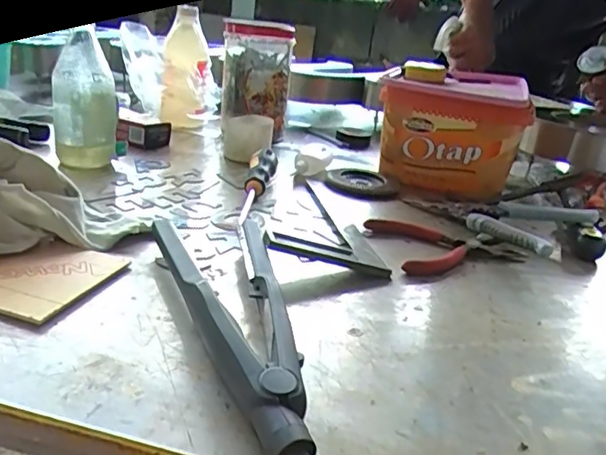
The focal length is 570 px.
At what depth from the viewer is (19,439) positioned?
297mm

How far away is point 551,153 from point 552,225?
0.905 feet

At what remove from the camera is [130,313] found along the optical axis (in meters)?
0.388

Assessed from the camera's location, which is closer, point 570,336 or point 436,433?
point 436,433

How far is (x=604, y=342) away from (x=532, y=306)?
60 mm

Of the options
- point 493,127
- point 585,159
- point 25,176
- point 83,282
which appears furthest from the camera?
point 585,159

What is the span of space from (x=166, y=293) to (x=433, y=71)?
1.819ft

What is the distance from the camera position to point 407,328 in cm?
41.3

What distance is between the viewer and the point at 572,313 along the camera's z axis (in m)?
0.473

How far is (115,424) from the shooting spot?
0.962 feet

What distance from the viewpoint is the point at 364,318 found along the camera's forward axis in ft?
1.375

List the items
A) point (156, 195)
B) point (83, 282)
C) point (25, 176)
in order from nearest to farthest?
1. point (83, 282)
2. point (25, 176)
3. point (156, 195)

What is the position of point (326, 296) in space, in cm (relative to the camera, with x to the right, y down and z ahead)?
(1.9, 5.5, 45.2)

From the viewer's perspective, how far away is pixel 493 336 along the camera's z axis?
1.365ft

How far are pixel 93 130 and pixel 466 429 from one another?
0.541 metres

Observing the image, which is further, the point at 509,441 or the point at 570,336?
the point at 570,336

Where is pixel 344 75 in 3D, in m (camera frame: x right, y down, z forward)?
(0.091, -0.331, 1.235)

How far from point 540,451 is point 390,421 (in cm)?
8.3

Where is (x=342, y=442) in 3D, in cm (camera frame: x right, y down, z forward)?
(2.1, 11.3, 29.9)

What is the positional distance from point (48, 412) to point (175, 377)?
0.069m

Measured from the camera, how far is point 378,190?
705mm

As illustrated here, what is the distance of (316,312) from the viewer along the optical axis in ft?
1.381
